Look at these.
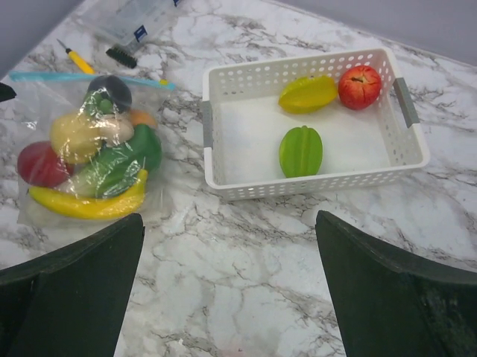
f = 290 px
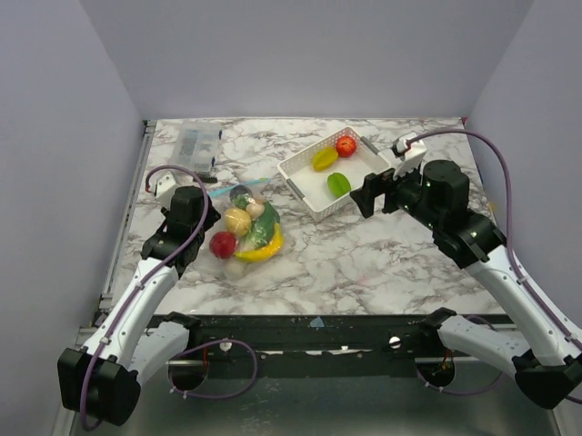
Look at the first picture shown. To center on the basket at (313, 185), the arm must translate right.
